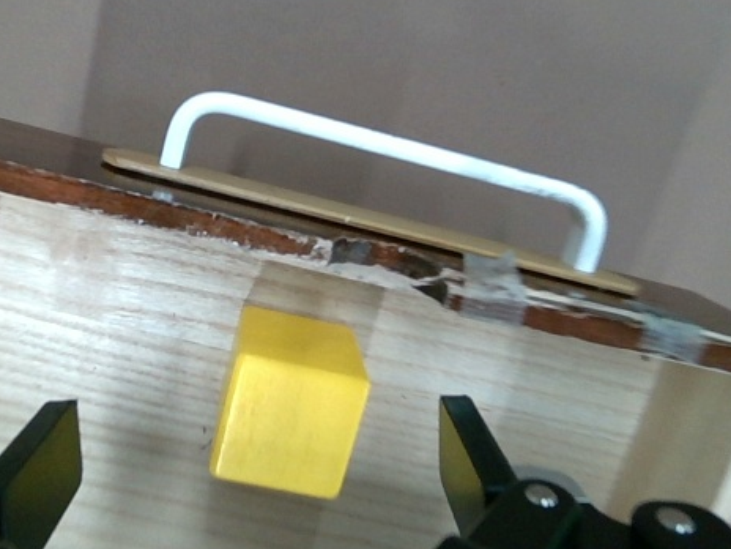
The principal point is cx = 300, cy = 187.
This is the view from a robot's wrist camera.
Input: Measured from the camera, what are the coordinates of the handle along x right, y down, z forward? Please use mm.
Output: (106, 22, 225)
